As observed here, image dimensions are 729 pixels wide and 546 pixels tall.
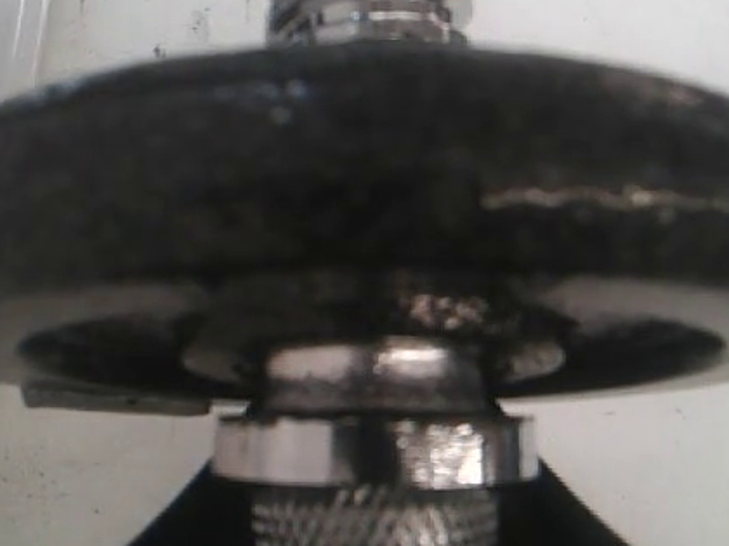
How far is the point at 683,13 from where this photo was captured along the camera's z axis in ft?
0.848

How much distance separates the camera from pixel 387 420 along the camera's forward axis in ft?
0.233

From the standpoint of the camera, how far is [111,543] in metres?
0.165

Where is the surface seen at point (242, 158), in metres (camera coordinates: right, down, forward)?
(-0.007, -0.007, 0.051)

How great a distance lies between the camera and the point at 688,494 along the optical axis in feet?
0.642

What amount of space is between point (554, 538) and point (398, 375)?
0.079 ft

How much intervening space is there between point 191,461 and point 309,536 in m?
0.106

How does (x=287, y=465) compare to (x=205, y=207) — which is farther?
(x=287, y=465)

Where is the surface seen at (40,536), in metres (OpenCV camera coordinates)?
(-0.060, 0.049, 0.163)

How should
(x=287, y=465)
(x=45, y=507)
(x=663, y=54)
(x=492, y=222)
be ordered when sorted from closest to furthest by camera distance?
(x=492, y=222), (x=287, y=465), (x=45, y=507), (x=663, y=54)

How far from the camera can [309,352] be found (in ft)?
0.236

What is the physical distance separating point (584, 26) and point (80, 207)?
223mm

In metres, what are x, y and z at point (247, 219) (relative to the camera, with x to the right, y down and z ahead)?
(-0.007, -0.003, 0.051)

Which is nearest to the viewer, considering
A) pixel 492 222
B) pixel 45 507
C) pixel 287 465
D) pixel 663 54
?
pixel 492 222

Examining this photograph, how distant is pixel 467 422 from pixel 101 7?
0.556 ft

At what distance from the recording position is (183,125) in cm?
5.2

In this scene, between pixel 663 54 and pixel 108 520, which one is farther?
pixel 663 54

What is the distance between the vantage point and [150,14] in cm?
20.7

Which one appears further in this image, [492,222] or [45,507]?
[45,507]

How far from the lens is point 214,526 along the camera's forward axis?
82 millimetres

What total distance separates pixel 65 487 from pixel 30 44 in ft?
0.333

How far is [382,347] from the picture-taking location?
0.070m

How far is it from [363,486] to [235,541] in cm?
1.6
